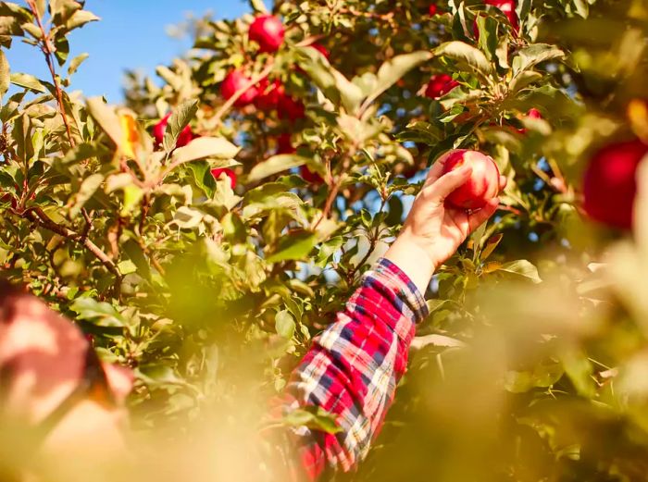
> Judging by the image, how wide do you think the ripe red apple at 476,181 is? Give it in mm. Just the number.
75
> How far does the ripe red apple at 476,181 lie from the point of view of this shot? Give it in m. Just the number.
0.876
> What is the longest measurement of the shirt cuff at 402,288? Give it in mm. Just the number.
88
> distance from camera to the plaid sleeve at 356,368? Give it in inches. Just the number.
32.3
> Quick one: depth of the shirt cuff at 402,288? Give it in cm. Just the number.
85.7
